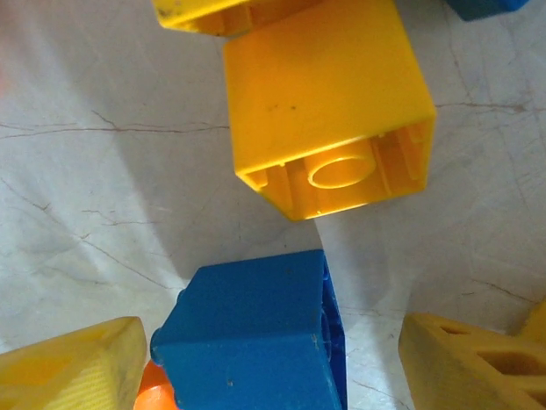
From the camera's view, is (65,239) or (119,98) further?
(65,239)

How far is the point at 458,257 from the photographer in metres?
0.090

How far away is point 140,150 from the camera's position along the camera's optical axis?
92 mm

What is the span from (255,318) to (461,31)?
74 mm

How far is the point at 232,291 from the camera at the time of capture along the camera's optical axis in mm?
88

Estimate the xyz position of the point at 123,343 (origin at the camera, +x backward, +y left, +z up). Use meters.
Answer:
(-0.079, 0.035, -0.032)

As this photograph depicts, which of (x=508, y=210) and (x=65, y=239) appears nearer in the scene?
(x=508, y=210)

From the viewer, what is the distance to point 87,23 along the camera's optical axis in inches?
3.20

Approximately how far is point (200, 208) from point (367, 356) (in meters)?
0.069

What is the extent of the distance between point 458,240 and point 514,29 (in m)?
0.048

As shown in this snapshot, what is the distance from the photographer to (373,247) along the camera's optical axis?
0.093 metres

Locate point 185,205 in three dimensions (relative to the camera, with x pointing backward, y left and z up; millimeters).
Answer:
(-97, 25, 0)

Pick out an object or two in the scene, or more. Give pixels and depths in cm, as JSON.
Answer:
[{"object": "yellow brick", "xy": [327, 107], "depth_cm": 5.3}, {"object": "blue brick", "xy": [253, 335], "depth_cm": 7.1}, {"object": "table", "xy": [95, 186], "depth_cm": 9.9}]

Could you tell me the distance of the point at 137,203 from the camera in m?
0.099

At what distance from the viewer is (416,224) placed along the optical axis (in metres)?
0.088

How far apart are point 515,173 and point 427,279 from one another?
1.34 inches

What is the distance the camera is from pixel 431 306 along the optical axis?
0.319 feet

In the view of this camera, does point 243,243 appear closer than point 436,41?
No
